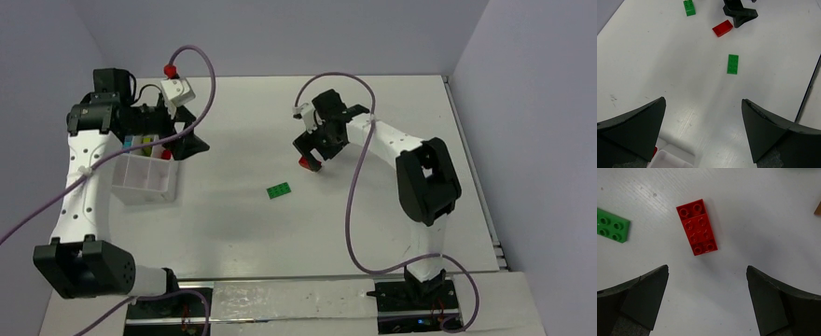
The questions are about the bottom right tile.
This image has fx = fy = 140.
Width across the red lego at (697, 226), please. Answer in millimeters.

~31 mm

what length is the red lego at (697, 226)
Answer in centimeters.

~6.3 cm

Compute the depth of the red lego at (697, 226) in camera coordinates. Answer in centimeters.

~16.2 cm

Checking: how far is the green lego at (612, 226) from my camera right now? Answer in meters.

~0.171 m

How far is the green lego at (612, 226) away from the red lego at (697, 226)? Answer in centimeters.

~10.8 cm

